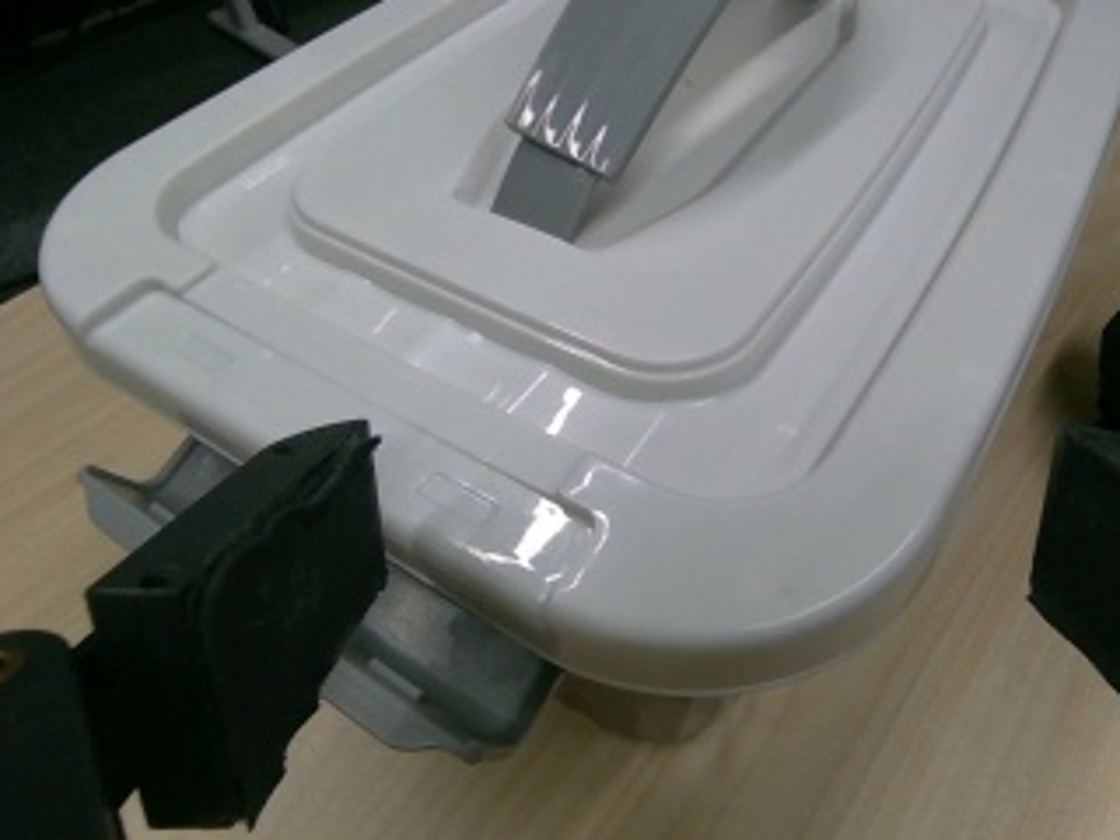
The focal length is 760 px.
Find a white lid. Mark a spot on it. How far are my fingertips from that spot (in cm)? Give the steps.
Where the fingertips would meet: at (709, 463), depth ≈ 11.2 cm
White lid: at (680, 400), depth ≈ 12.7 cm
Forward = object depth - fingertip depth = 12.7 - 11.2 = 1.5 cm
Right of the fingertips ≈ -0.3 cm
Down from the fingertips ≈ -1.0 cm
Total distance = √(forward² + right² + down²) = √(1.5² + (-0.3)² + (-1.0)²) = 1.8 cm
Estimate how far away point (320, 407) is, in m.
0.113
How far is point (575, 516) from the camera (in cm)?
9.9
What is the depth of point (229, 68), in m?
1.724
